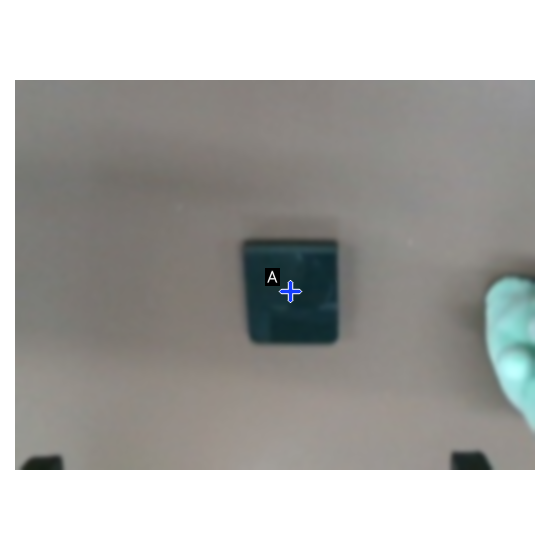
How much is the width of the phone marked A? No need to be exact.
The phone marked A measures 70 millimetres across.
